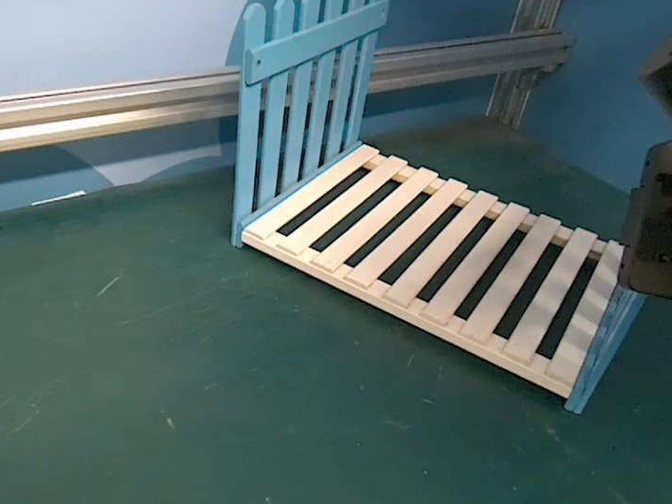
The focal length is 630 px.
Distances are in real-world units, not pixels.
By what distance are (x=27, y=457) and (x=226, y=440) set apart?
0.344ft

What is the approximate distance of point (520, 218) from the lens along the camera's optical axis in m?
0.558

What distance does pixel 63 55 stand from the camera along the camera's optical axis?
506 mm

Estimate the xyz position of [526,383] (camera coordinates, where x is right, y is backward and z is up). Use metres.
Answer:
(0.124, -0.417, -0.084)

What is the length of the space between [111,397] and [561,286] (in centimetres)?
33.4

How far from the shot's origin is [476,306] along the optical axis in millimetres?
460

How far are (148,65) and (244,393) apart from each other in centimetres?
31.6

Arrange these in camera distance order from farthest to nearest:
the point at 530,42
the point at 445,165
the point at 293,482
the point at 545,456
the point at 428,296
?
the point at 530,42
the point at 445,165
the point at 428,296
the point at 545,456
the point at 293,482

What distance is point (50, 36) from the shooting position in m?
0.495

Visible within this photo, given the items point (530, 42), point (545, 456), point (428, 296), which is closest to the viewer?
point (545, 456)

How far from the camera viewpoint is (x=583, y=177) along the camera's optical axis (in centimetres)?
68.0

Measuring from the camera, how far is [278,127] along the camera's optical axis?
478mm

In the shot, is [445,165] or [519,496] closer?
[519,496]

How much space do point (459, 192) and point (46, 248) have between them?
349mm

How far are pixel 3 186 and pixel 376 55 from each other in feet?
1.125

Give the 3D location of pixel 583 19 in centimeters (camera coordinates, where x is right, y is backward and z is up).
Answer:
(26.1, -73.3, 22.6)

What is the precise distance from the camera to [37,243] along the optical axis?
0.449 m

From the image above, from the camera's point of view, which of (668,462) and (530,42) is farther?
(530,42)

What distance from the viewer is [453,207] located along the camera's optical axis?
57.2cm

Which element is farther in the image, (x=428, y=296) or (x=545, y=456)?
(x=428, y=296)

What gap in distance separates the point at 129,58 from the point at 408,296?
1.004 ft

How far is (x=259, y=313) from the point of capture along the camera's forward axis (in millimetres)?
426

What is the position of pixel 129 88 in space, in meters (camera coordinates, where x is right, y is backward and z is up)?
(-0.162, -0.493, 0.114)
